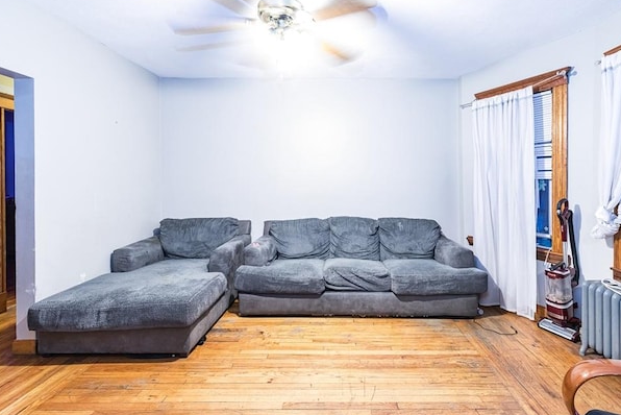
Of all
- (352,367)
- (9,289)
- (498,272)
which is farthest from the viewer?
(9,289)

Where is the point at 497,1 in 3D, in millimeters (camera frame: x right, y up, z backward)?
(1326, 1456, -2389)

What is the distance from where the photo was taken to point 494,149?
3.53m

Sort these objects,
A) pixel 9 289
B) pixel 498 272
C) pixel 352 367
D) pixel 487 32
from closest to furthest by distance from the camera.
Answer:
pixel 352 367 → pixel 487 32 → pixel 498 272 → pixel 9 289

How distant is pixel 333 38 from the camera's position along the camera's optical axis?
9.84 feet

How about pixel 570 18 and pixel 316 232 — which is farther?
pixel 316 232

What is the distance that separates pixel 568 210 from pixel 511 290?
98 centimetres

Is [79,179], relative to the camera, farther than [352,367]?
Yes

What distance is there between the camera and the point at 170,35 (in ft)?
9.88

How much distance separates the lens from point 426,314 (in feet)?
10.7

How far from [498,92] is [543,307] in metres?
2.19

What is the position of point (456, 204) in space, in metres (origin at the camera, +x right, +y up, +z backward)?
(1.83, 0.03, -4.23)

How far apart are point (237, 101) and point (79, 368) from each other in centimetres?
315

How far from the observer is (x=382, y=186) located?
428cm

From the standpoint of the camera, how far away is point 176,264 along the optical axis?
3.52 meters

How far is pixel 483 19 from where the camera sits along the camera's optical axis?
264cm

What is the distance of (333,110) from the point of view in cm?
424

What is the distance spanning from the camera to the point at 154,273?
125 inches

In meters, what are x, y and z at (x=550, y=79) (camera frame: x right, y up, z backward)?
(2.20, 1.17, -3.07)

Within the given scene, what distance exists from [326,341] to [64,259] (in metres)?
2.26

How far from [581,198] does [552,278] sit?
29.2 inches

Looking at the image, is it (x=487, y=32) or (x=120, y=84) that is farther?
(x=120, y=84)

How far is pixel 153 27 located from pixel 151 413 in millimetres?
2828
